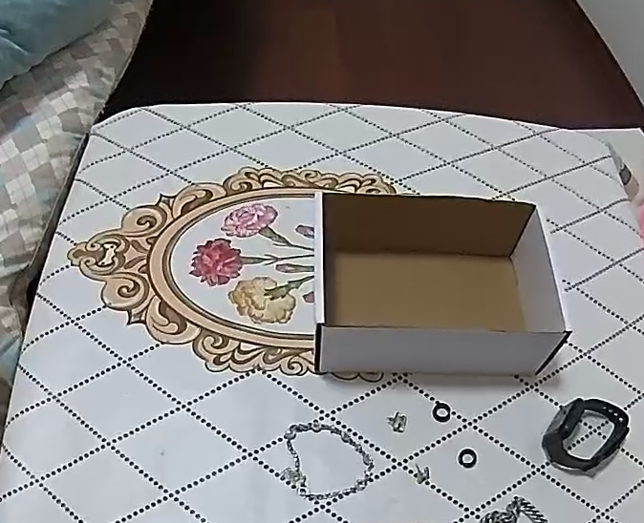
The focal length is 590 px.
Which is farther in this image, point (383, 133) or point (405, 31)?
point (405, 31)

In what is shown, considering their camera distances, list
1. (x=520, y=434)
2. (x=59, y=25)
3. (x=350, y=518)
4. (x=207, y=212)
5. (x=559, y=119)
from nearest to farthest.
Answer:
(x=350, y=518) → (x=520, y=434) → (x=207, y=212) → (x=59, y=25) → (x=559, y=119)

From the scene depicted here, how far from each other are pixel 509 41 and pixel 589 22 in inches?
11.29

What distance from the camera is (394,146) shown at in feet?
1.939

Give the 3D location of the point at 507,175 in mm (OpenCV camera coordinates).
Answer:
(188, -94, 578)

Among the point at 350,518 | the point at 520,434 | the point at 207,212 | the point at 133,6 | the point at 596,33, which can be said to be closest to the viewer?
the point at 350,518

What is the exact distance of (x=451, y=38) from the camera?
59.85 inches

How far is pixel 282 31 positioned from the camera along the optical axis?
1.501 meters

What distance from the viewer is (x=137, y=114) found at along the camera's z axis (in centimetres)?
61.7

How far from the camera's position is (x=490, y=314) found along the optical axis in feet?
1.555

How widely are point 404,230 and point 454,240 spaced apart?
45 millimetres

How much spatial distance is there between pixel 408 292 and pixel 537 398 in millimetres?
136

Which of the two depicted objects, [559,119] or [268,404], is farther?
[559,119]

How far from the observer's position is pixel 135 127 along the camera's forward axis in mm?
603

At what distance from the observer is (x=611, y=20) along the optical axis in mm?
1411

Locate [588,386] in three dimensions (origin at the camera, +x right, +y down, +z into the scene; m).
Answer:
(0.221, 0.094, 0.441)

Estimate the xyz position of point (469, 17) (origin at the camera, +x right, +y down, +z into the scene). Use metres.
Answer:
(0.427, -0.743, 1.604)

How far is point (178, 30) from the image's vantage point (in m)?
1.502

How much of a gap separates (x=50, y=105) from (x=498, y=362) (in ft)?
1.775

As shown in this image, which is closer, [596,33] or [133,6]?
[133,6]

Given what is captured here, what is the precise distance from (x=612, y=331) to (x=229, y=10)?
1.437 meters

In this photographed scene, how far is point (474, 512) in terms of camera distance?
378 millimetres

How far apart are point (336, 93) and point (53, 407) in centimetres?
108.5
